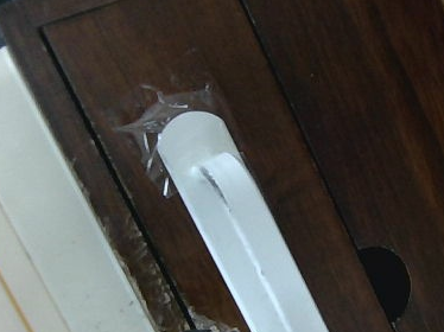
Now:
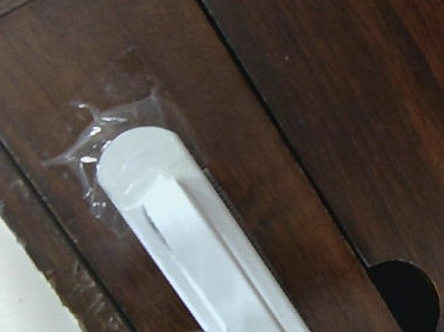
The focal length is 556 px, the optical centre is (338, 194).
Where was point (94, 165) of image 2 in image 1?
[155, 136]
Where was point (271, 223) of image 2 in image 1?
[287, 203]
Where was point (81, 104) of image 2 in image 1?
[149, 87]
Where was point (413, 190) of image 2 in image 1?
[398, 192]
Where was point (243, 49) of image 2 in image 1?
[280, 63]
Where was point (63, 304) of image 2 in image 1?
[112, 247]
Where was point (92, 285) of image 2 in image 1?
[139, 234]
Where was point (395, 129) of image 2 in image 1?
[389, 143]
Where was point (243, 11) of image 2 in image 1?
[283, 35]
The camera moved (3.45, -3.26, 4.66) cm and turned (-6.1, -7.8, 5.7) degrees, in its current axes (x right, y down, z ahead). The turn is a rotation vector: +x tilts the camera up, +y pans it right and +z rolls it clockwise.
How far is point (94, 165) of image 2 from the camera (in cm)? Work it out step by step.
In image 1: (155, 136)
Lens distortion: small
Without the rotation = (155, 136) rotated by (6.1, 7.8, -5.7) degrees = (226, 93)
Disparity in x = 226 − 94 = 132 px
Pixels from centre = 226 − 338 = -112 px
Depth = (focal length × move right − pixels from centre × move ahead) ÷ disparity = (556 × 3.45 − (-112) × 4.66) ÷ 132 = (1918.2 − (-521.92)) ÷ 132 = 2440.12 ÷ 132 = 18.5 cm
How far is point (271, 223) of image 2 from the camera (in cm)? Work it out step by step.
In image 1: (287, 203)
Lens distortion: small
Without the rotation = (287, 203) rotated by (6.1, 7.8, -5.7) degrees = (361, 145)
Disparity in x = 361 − 271 = 90 px
Pixels from centre = 361 − 338 = 23 px
Depth = (focal length × move right − pixels from centre × move ahead) ÷ disparity = (556 × 3.45 − 23 × 4.66) ÷ 90 = (1918.2 − 107.18) ÷ 90 = 1811.02 ÷ 90 = 20.1 cm
